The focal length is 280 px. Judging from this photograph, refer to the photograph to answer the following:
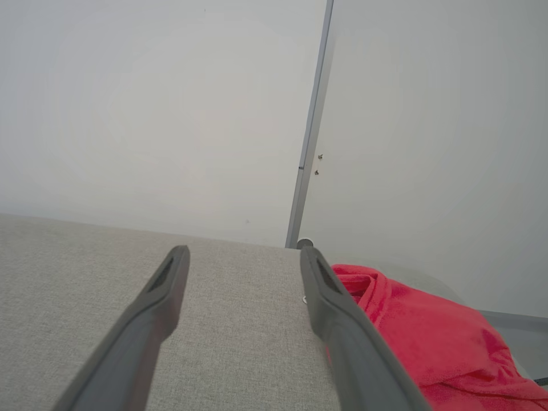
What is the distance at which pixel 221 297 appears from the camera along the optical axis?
0.328 metres

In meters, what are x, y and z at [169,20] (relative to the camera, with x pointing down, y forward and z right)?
(-0.350, 0.511, -0.196)

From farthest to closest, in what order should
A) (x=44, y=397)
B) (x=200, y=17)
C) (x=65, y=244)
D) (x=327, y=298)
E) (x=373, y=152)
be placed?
(x=373, y=152) → (x=200, y=17) → (x=65, y=244) → (x=44, y=397) → (x=327, y=298)

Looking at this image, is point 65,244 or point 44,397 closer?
point 44,397

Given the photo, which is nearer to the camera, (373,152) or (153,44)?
(153,44)

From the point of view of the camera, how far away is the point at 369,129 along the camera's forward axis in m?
0.648

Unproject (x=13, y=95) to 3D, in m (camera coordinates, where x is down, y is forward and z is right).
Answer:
(-0.242, 0.546, -0.567)

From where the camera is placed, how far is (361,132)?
2.130ft

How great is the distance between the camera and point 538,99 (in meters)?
0.647

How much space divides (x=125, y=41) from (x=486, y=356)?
717 mm

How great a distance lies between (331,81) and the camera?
599mm

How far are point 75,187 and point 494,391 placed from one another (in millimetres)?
802

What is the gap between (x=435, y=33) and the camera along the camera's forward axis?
57.2 centimetres

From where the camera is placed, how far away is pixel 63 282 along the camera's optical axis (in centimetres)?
30.2

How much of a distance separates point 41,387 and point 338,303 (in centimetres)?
26.2

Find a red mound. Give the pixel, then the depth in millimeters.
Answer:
[424,337], 287 millimeters

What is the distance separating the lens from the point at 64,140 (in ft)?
1.938

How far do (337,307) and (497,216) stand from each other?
2.842 feet
